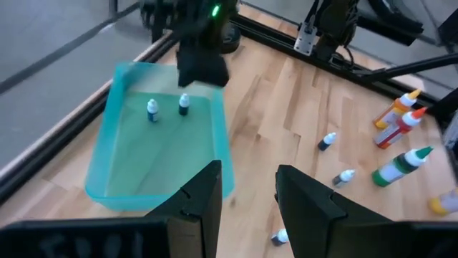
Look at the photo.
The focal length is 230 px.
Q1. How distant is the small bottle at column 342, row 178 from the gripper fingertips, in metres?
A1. The small bottle at column 342, row 178 is 0.366 m away.

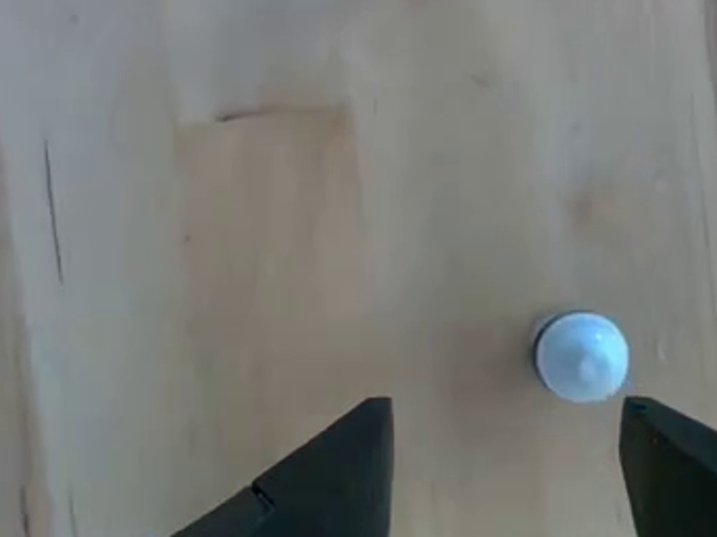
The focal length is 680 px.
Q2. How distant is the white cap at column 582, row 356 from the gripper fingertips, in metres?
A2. The white cap at column 582, row 356 is 0.029 m away.

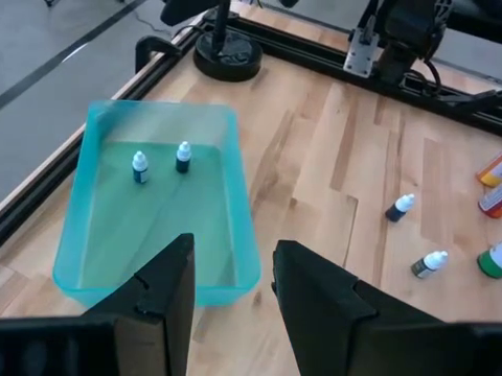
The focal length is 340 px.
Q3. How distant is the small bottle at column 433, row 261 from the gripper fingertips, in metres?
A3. The small bottle at column 433, row 261 is 0.373 m away.

